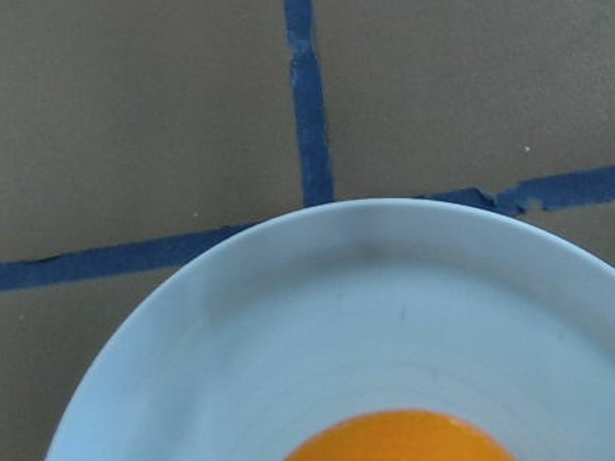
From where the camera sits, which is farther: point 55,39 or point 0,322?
point 55,39

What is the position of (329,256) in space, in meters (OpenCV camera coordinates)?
(0.006, 0.007, 0.185)

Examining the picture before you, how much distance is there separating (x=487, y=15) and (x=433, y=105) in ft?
0.110

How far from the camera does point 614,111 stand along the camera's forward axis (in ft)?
0.599

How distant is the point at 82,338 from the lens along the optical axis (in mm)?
215

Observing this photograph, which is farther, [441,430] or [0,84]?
[0,84]

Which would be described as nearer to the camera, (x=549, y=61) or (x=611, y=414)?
(x=611, y=414)

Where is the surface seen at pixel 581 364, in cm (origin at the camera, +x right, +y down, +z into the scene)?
(6.9, 3.4, 16.7)

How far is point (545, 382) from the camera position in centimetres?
16.9

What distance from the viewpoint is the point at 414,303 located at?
182 mm

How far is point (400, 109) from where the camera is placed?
7.92 inches

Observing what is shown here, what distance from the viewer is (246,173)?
0.211 m

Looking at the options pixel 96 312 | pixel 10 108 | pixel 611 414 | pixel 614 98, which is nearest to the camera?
pixel 611 414

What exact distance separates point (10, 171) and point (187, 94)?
0.229 ft

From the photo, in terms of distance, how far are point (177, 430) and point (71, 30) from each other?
0.147m

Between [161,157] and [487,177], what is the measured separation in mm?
106

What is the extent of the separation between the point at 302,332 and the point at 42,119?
0.409 feet

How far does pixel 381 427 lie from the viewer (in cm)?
16.4

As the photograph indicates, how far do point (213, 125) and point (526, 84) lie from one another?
10.0 cm

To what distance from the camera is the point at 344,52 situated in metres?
0.211

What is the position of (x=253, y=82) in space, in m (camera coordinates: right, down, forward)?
(-0.018, -0.049, 0.218)

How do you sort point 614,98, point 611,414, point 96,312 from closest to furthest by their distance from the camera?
1. point 611,414
2. point 614,98
3. point 96,312

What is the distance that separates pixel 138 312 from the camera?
0.621 ft
